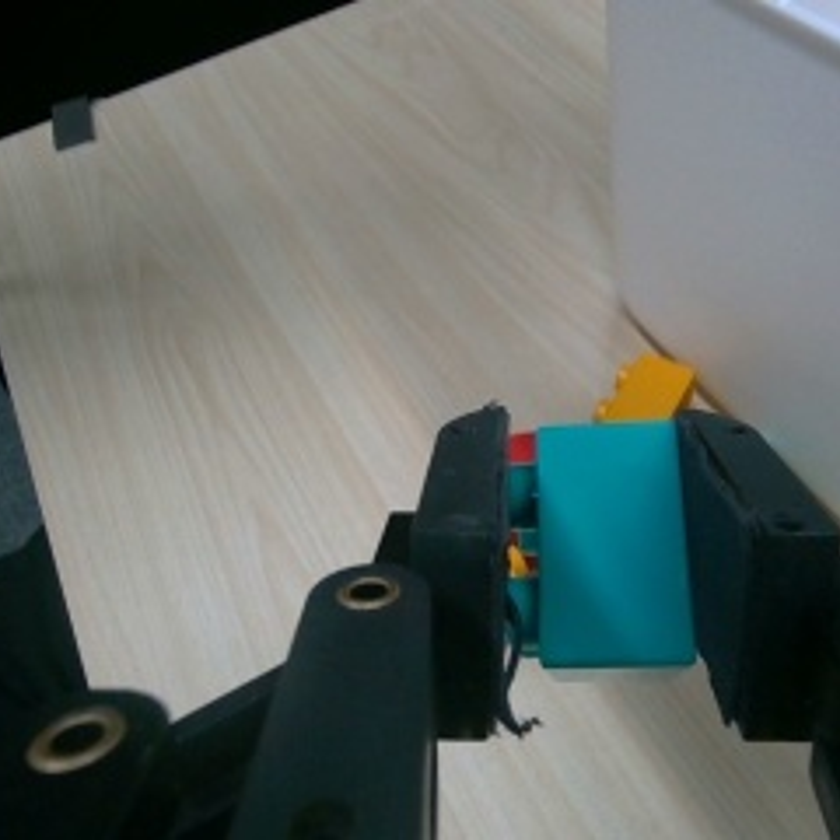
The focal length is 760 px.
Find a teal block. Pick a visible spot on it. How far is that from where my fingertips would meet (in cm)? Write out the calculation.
Where the fingertips would meet: at (583, 463), depth ≈ 11.2 cm
Teal block: at (610, 512), depth ≈ 9.5 cm
Forward = object depth − fingertip depth = 9.5 − 11.2 = -1.7 cm
Right of the fingertips ≈ 0.2 cm
Down from the fingertips ≈ 0.5 cm
Total distance = √(forward² + right² + down²) = √((-1.7)² + 0.2² + 0.5²) = 1.8 cm
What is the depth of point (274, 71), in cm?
43.3
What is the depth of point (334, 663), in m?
0.06
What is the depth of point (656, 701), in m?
0.22
